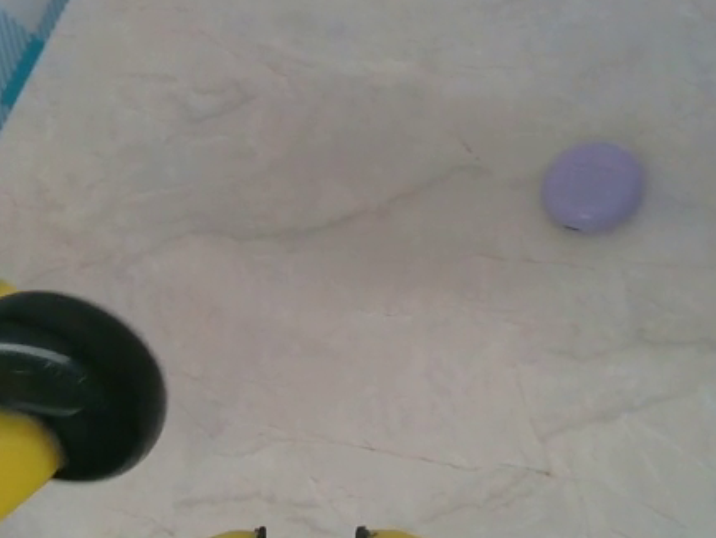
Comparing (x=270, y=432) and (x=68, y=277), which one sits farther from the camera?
(x=68, y=277)

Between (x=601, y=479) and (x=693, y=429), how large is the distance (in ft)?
0.15

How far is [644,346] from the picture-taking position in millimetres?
331

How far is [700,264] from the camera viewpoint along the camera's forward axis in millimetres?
336

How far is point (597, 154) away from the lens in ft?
1.19

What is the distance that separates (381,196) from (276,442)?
0.17 metres

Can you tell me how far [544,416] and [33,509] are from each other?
14.67 inches

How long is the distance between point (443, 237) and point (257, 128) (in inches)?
7.42

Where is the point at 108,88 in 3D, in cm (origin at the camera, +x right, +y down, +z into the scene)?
(-23.7, -17.1, 61.0)

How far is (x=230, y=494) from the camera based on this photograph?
15.44 inches

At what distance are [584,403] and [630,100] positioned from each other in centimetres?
17.4

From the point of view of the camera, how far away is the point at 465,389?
0.36 meters

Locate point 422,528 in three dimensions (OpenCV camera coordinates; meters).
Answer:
(0.034, 0.138, 0.339)

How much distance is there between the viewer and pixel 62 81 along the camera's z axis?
650mm

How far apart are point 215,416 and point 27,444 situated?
0.983 feet

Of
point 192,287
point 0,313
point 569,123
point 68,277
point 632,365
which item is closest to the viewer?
point 0,313

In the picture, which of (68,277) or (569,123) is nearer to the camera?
(569,123)

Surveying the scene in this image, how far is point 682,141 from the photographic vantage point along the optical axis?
1.195 feet

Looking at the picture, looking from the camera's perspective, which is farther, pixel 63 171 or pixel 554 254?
pixel 63 171

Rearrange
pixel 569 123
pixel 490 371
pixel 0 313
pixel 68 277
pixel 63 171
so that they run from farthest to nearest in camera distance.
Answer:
pixel 63 171
pixel 68 277
pixel 569 123
pixel 490 371
pixel 0 313

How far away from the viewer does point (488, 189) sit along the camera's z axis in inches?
15.78

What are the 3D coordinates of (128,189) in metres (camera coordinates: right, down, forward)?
(-0.195, -0.067, 0.543)

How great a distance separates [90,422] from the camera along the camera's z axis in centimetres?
12.9
